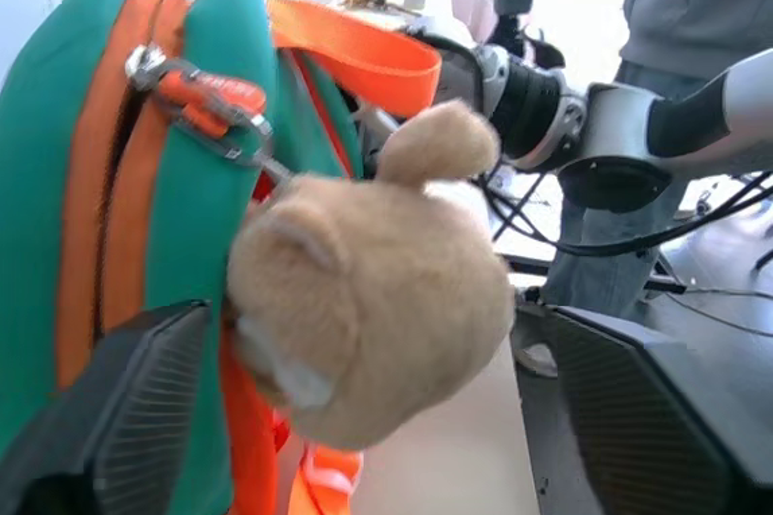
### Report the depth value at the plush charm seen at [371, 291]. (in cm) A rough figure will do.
12

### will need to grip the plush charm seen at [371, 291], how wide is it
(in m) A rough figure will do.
0.07

